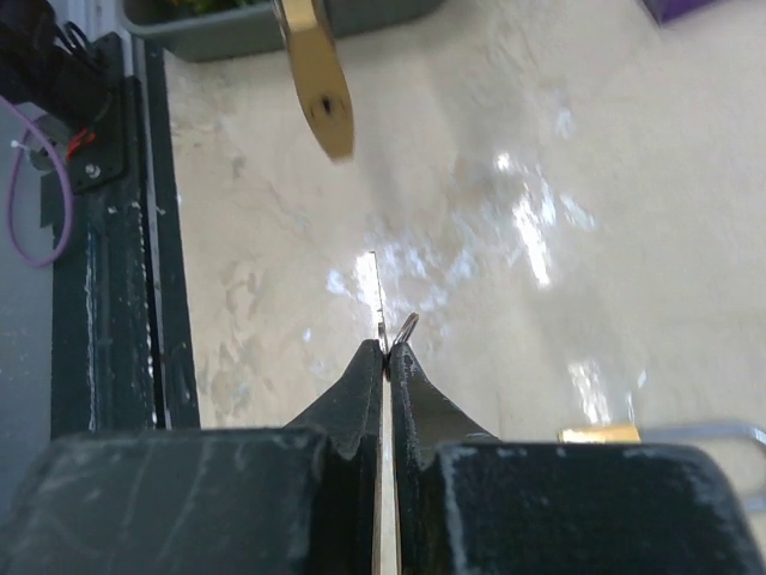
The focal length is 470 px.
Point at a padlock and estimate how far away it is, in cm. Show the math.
Position in the image: (316, 78)
Edges: (295, 84), (342, 70)
Size in pixels = √((342 - 295)² + (84 - 70)²) = 49 px
Actual size ≈ 1.6 cm
Depth = focal length × actual size / size in pixels = 470 × 1.6 / 49 = 15.3 cm
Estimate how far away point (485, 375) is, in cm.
32.0
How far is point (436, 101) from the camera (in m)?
0.389
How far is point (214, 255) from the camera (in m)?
0.421
